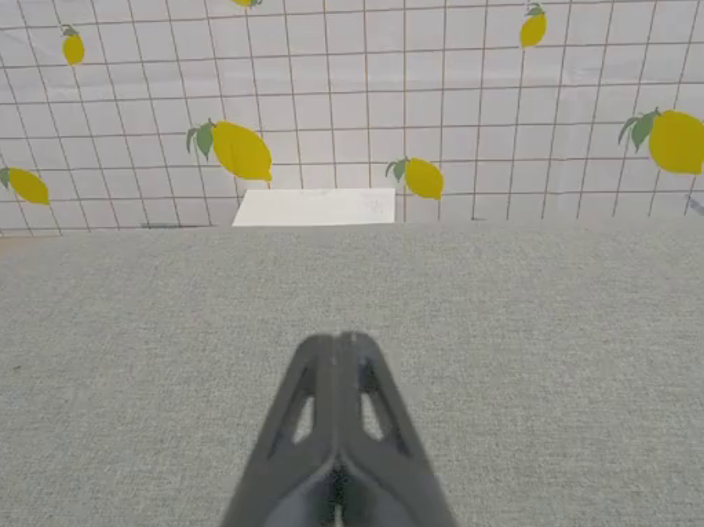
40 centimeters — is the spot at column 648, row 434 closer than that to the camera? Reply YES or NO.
YES.
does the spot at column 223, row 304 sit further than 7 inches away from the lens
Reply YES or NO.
YES.
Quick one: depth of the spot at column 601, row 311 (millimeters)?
372
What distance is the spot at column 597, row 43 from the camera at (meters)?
0.880
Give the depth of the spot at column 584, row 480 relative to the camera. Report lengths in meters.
0.277
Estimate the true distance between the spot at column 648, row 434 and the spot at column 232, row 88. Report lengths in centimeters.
76.7
